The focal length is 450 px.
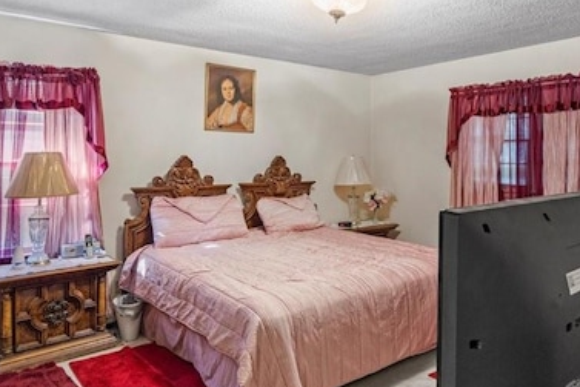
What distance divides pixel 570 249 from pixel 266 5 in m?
2.67

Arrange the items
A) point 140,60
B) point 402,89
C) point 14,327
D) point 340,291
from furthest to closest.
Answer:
point 402,89 → point 140,60 → point 14,327 → point 340,291

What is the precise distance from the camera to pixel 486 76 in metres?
4.05

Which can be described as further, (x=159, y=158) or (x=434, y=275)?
(x=159, y=158)

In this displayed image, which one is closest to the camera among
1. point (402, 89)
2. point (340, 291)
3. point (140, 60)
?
point (340, 291)

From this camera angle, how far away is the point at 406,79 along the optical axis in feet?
15.9

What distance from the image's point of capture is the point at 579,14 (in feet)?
9.38

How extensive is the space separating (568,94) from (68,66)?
12.6 feet

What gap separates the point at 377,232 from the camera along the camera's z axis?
15.8 feet

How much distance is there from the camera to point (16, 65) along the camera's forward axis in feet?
10.7

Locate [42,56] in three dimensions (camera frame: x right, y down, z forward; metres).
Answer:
(-1.78, -1.01, 3.41)

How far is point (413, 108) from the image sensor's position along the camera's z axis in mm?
4804

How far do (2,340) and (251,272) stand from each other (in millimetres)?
1637

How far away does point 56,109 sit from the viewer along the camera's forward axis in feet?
11.2

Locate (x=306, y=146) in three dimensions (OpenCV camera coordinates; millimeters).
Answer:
(197, -513, 4884)

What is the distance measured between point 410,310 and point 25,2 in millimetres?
3109

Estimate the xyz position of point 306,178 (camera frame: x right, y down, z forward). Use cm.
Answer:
(20, -17, 493)

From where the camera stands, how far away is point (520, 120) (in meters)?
3.74

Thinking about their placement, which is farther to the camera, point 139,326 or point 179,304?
point 139,326

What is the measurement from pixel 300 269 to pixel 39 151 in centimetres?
207

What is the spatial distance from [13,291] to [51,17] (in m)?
1.88

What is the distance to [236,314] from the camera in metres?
2.39

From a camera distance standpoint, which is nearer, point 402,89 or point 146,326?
point 146,326
